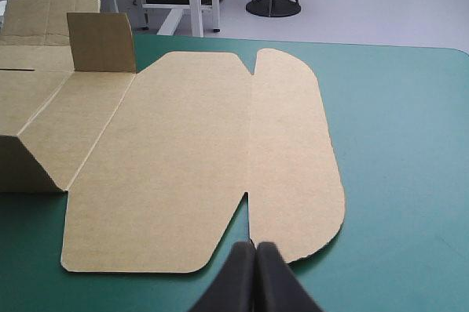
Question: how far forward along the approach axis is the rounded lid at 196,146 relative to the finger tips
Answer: Around 326 mm to go.

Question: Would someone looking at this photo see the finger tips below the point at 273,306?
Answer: No.

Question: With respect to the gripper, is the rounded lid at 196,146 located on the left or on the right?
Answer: Left, as far as I can tell.

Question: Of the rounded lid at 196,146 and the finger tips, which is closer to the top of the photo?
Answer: The rounded lid at 196,146 is closer to the top edge than the finger tips.

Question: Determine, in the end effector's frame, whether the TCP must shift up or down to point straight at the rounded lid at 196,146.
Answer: Go down.

